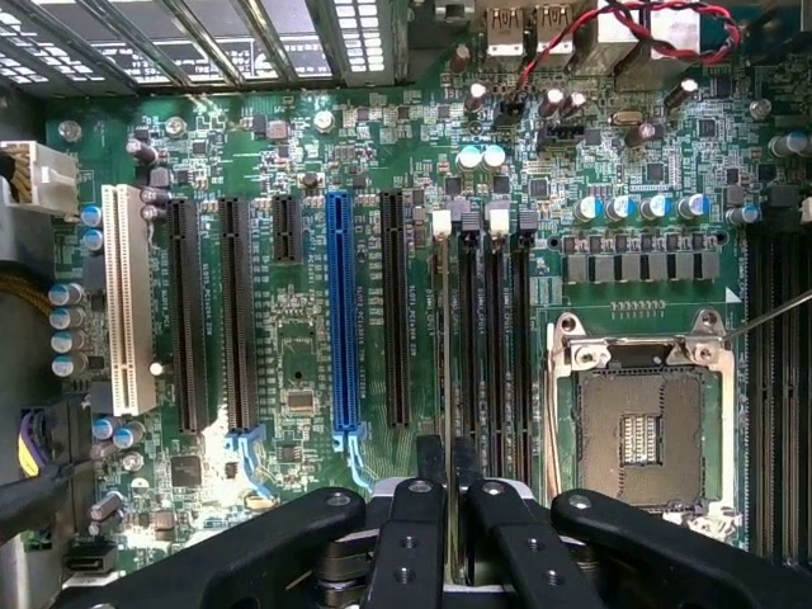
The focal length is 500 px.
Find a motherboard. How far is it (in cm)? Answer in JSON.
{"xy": [327, 278], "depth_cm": 19.5}
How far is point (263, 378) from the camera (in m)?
0.20
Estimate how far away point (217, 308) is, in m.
0.20
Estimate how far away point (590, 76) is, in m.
0.19
